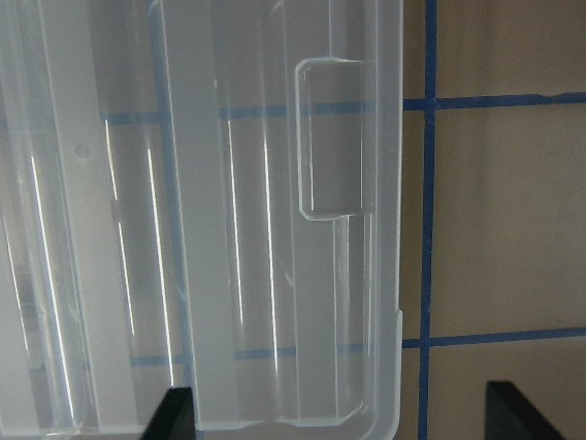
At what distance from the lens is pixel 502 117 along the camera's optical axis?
1.437 feet

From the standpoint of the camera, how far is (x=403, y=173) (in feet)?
1.47

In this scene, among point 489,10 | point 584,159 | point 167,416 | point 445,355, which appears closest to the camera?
point 167,416

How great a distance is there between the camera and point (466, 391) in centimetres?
50.4

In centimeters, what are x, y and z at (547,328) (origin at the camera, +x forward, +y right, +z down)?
(49.0, 26.5, 11.4)

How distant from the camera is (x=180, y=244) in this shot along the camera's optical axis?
1.441ft

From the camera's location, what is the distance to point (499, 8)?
41.6cm

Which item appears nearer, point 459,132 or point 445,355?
point 459,132

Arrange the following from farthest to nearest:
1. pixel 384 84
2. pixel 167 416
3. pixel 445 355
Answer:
pixel 445 355
pixel 384 84
pixel 167 416

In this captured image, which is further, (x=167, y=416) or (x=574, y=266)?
(x=574, y=266)

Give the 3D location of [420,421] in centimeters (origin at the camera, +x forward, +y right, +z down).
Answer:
(51.1, 13.7, 21.8)

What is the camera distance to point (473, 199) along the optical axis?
455mm

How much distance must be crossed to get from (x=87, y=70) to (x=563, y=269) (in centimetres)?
48.3

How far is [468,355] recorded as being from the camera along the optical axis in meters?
0.49

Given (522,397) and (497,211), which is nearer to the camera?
(522,397)

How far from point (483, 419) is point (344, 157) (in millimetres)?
334

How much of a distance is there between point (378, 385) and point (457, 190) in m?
0.23

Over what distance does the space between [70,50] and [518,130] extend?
0.40m

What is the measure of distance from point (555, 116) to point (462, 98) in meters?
0.09

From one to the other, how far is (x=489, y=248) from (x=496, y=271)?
2.6cm

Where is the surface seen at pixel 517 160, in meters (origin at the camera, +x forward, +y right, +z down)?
(0.448, 0.213, -0.056)

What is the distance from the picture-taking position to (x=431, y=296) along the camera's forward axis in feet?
1.57

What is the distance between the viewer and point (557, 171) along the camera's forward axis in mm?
452
